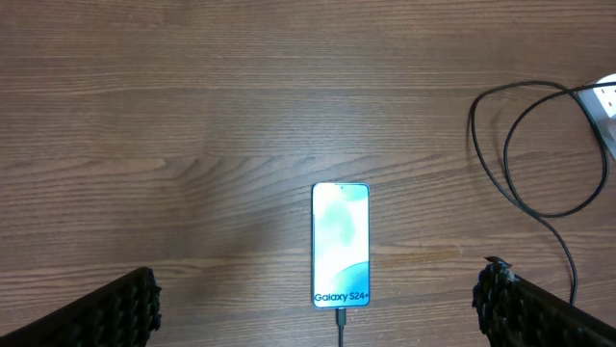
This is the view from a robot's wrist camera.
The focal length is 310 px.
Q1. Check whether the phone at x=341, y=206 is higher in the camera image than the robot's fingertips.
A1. Yes.

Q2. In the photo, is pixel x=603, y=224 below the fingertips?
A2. No.

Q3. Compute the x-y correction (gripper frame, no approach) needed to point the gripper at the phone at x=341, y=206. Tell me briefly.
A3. Go 4.3 centimeters to the right and 14.5 centimeters down.

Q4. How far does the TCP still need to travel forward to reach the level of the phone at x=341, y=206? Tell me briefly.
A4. About 27.6 centimeters along the axis.

